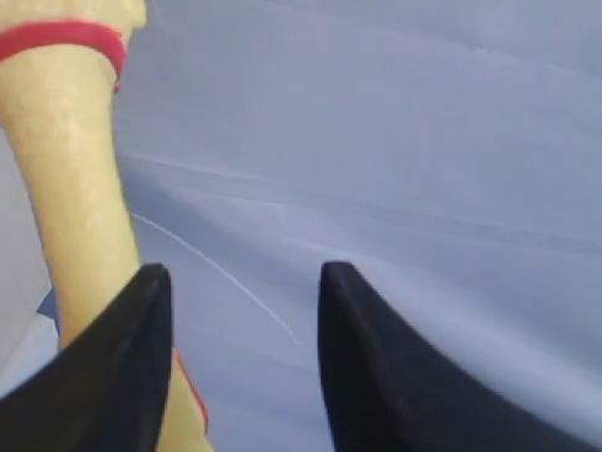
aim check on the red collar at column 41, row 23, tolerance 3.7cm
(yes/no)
No
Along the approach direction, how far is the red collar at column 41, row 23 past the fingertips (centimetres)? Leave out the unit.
8.1
